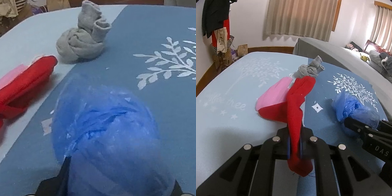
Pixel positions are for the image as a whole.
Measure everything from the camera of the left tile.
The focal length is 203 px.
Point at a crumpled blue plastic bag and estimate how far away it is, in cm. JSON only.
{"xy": [108, 129], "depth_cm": 10.9}
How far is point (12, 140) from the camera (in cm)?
17.2
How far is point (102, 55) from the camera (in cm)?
23.5
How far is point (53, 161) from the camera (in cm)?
14.8
